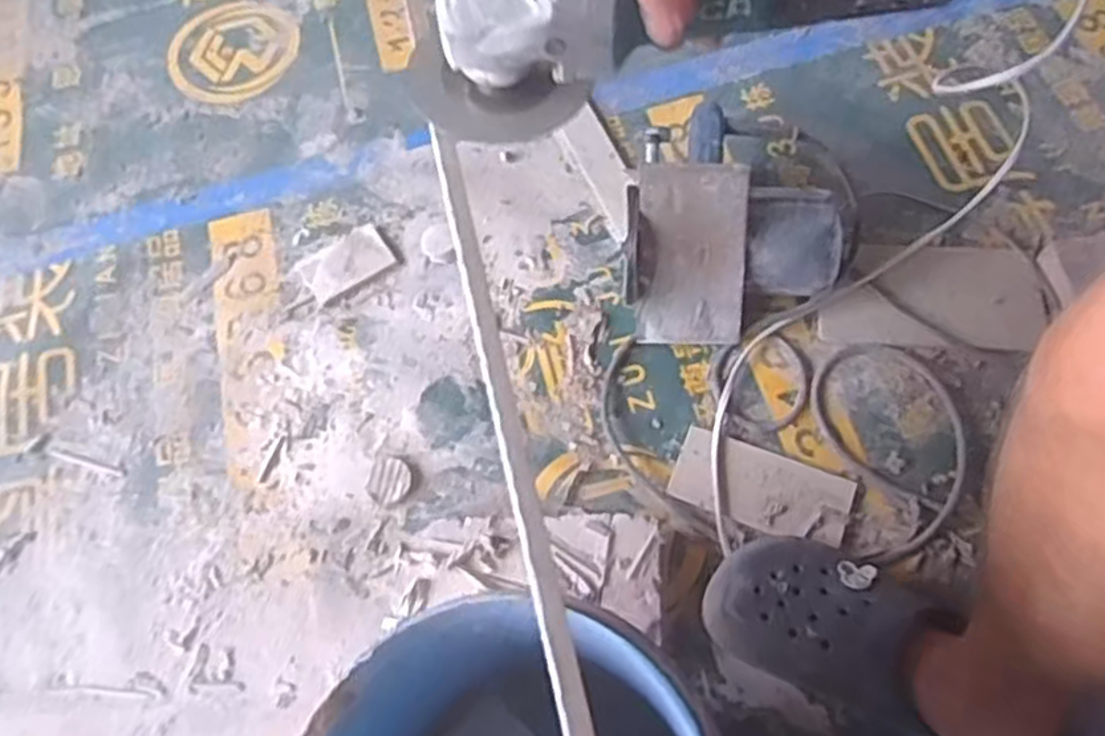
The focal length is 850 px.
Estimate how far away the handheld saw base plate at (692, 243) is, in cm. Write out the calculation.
Edge pixels: (694, 163), (685, 346)
Physical span ≈ 16.5 cm
Span in the image = √((694 - 685)² + (346 - 163)²) = 183 px
Distance from the camera = focal length × physical span / span in the image = 850 × 16.5 / 183 = 76.6 cm
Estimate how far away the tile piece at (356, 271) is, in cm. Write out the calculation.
Edge pixels: (308, 290), (387, 241)
Physical span ≈ 9.6 cm
Span in the image = √((387 - 308)² + (290 - 241)²) = 93 px
Distance from the camera = focal length × physical span / span in the image = 850 × 9.6 / 93 = 87.7 cm
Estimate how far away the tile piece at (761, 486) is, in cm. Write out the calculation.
Edge pixels: (675, 461), (849, 523)
Physical span ≈ 16.1 cm
Span in the image = √((849 - 675)² + (523 - 461)²) = 185 px
Distance from the camera = focal length × physical span / span in the image = 850 × 16.1 / 185 = 74.0 cm
